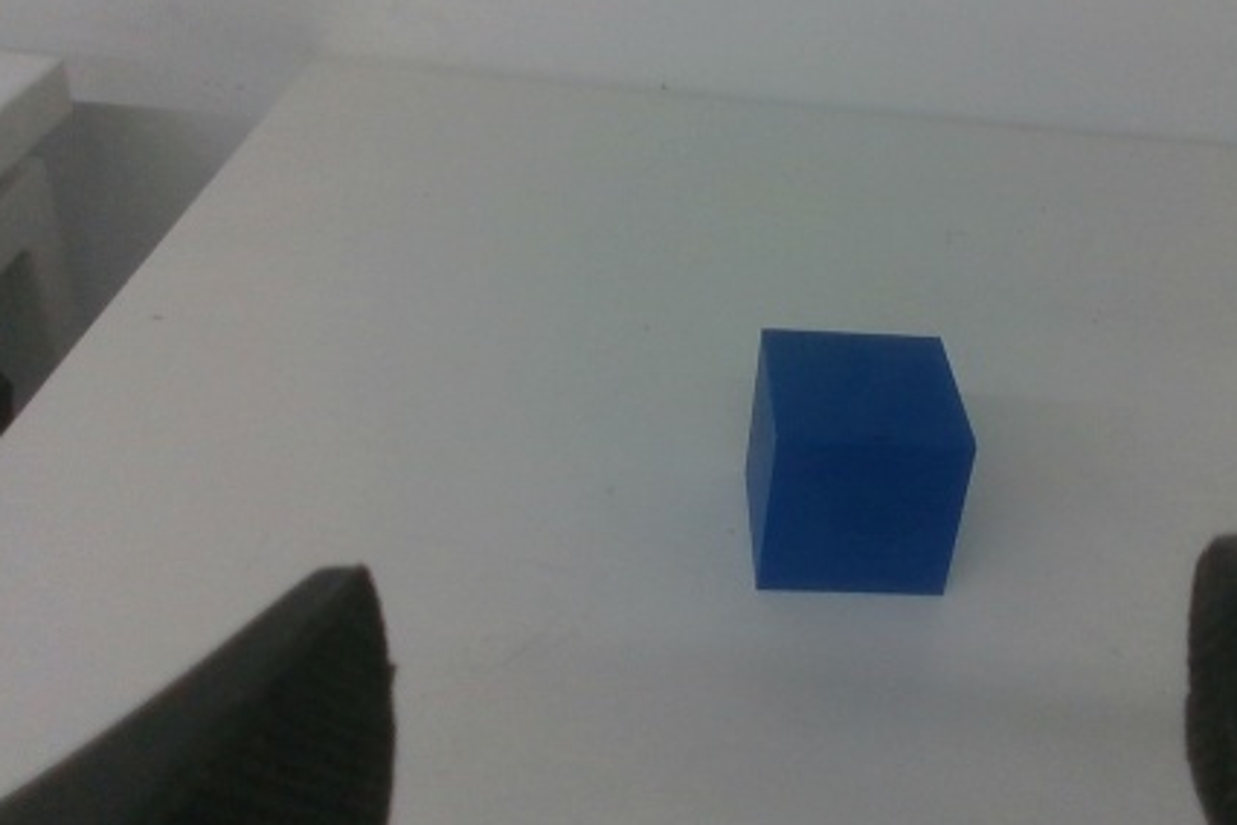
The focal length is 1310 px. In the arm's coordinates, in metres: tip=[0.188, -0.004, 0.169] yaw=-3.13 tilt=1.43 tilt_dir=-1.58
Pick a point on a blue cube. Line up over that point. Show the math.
Blue cube: pixel (858, 463)
Spot straight below the gripper: below the image
Error right in the image: about 0.030 m
Error up in the image: about 0.169 m
Image right, in the arm's axes = (cos(yaw), sin(yaw)) = (cos(-3.13), sin(-3.13)) = (-1.000, -0.012)
Image up, in the arm's axes = (-sin(yaw), cos(yaw)) = (0.012, -1.000)
Move = error right * image right + error up * image up = 0.030 * (-1.000, -0.012) + 0.169 * (0.012, -1.000) = (-0.028, -0.169) m
Goal = tip + move = (0.188, -0.004) + (-0.028, -0.169) = (0.160, -0.173) m
Length of the move = sqrt((-0.028)^2 + (-0.169)^2) = 0.171 m
Already lined up (within 0.02 m)? 0.171 >= 0.02, so no
